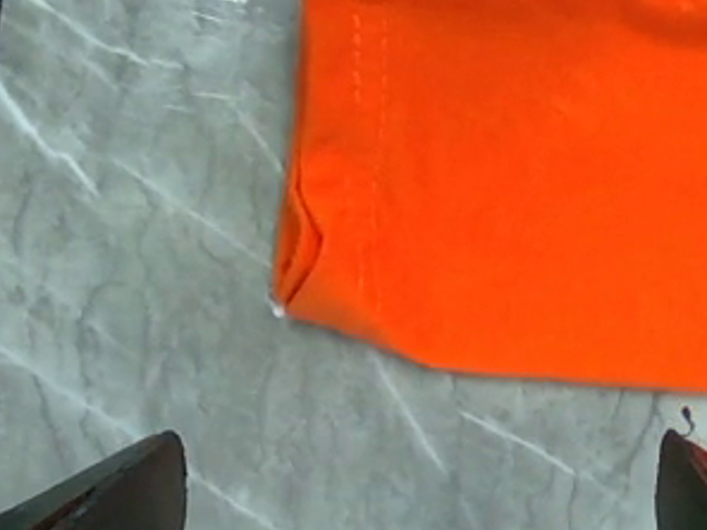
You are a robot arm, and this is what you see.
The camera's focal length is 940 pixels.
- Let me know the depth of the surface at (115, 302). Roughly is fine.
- That's 22 centimetres.
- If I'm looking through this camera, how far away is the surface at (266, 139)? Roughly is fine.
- Looks like 22 centimetres.
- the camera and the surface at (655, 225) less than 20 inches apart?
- Yes.
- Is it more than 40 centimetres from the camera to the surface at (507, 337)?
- No.
